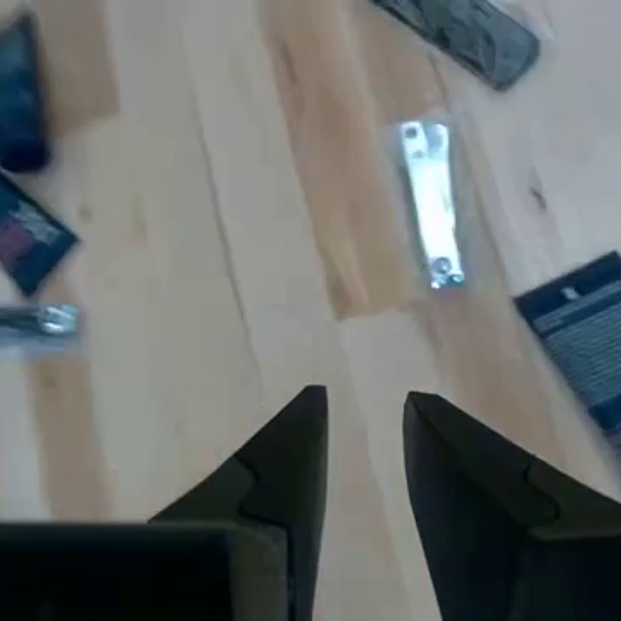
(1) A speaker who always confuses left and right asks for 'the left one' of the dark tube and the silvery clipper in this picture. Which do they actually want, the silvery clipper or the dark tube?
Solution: the dark tube
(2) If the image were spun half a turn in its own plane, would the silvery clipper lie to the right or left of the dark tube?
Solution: right
